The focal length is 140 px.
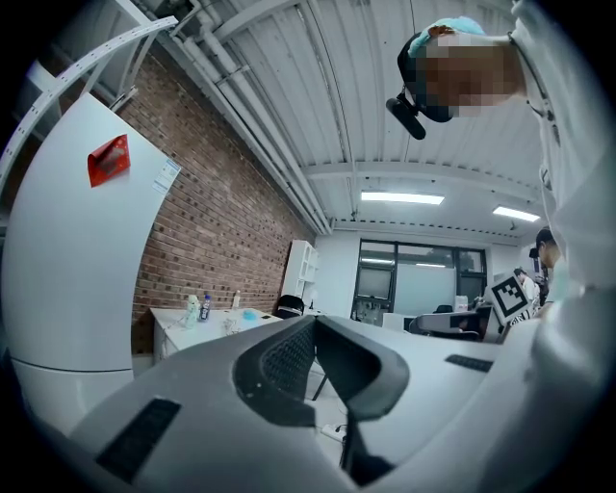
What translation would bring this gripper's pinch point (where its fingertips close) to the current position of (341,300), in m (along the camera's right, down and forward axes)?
(0.669, 1.164, 3.015)

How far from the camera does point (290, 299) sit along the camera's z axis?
7.055 ft

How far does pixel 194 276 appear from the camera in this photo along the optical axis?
1.032 m

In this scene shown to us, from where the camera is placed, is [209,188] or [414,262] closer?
[209,188]

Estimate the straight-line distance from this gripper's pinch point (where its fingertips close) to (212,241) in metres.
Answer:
1.411

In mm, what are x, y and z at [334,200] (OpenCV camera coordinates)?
(480, -954, 2892)

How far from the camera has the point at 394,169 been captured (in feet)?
5.180

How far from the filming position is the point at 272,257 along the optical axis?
2.114 metres

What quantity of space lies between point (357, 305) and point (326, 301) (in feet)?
2.569

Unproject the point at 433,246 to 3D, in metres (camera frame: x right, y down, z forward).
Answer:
(3.156, -0.025, 3.103)

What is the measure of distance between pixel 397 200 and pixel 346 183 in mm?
905

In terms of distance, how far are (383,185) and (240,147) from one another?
6.947ft

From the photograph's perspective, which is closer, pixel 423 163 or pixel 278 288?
pixel 423 163

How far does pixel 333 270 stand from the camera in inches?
134.28

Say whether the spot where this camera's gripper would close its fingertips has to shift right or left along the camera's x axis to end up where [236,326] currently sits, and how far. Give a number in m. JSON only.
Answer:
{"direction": "left", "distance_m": 0.520}

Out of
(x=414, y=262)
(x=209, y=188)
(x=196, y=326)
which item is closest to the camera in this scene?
(x=196, y=326)

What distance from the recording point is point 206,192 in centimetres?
106.3

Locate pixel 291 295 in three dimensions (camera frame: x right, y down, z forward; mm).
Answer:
(-317, 766, 2229)

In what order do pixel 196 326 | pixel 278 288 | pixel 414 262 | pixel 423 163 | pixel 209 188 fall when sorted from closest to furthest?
pixel 196 326
pixel 209 188
pixel 423 163
pixel 278 288
pixel 414 262

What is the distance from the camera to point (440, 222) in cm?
269.7

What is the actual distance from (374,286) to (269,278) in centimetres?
252.0

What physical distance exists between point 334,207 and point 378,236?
135.9 centimetres

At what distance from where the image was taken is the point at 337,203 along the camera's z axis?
2.981 metres

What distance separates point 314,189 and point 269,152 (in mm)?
1312

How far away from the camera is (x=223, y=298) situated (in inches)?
52.18

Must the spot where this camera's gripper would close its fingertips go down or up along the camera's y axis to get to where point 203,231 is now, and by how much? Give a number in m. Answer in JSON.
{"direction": "up", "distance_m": 0.188}

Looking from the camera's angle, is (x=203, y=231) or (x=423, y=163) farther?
(x=423, y=163)
